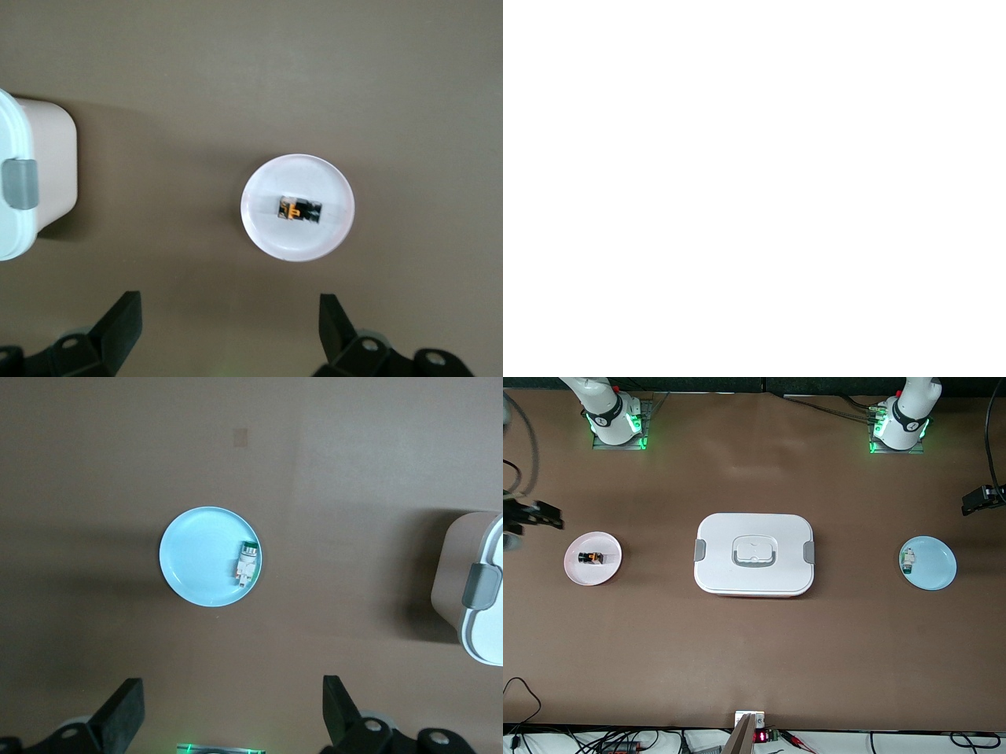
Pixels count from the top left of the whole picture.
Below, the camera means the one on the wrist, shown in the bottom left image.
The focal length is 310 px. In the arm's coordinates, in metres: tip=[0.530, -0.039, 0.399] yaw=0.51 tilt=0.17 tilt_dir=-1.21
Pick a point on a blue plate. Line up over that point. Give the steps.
Blue plate: pixel (203, 554)
Spot straight below the gripper: (254, 548)
Gap right in the picture ≈ -0.093 m
Gap up in the picture ≈ -0.016 m
Picture right, in the arm's axes = (cos(yaw), sin(yaw)) = (cos(0.51), sin(0.51)) = (0.873, 0.488)
Picture up, in the arm's axes = (-sin(yaw), cos(yaw)) = (-0.488, 0.873)
Move = gap right × picture right + gap up × picture up = -0.093 × (0.873, 0.488) + (-0.016) × (-0.488, 0.873) = (-0.073, -0.059) m
Goal = tip + move = (0.530, -0.039) + (-0.073, -0.059) = (0.457, -0.098) m
Distance to move = √((-0.073)² + (-0.059)²) = 0.094 m
Lined up to begin with (within 0.02 m)? 0.094 ≥ 0.02, so no
